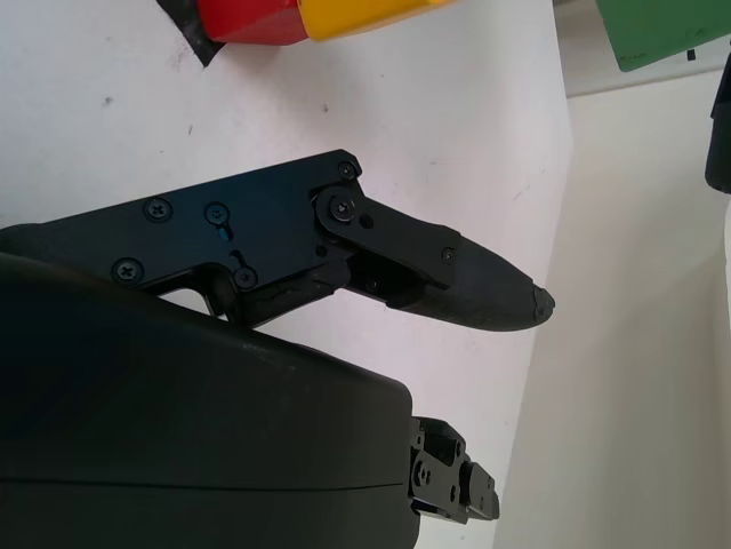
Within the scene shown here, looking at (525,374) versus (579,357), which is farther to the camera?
(579,357)

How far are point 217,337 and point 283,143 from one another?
18.3 cm

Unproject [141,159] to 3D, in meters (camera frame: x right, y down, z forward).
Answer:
(-0.087, -0.043, 0.166)

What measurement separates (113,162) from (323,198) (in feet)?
0.358

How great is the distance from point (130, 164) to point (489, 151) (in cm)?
41.5

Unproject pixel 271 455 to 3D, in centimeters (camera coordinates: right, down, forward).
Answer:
(-1.6, 2.7, 6.8)

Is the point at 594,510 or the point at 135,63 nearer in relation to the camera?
the point at 135,63

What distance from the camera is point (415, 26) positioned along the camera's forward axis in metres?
0.344

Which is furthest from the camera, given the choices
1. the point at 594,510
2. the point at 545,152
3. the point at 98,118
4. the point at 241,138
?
the point at 545,152

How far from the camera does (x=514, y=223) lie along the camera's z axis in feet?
1.948

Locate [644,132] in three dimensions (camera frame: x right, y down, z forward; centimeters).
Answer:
(68.7, -36.5, 113.4)

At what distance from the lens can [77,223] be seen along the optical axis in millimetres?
69

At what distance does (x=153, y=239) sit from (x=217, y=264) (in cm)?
1.1

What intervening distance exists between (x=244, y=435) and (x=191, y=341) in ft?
0.052

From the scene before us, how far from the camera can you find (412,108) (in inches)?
13.63

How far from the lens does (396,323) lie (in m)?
0.327

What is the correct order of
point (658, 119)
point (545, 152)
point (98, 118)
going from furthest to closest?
point (658, 119)
point (545, 152)
point (98, 118)

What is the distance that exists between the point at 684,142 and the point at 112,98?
4.173 ft

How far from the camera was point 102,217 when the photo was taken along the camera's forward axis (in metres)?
0.071

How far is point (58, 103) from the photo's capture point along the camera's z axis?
0.466ft

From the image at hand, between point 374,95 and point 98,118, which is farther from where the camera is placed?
point 374,95

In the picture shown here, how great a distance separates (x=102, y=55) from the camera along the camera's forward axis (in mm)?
153

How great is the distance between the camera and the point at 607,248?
883 mm
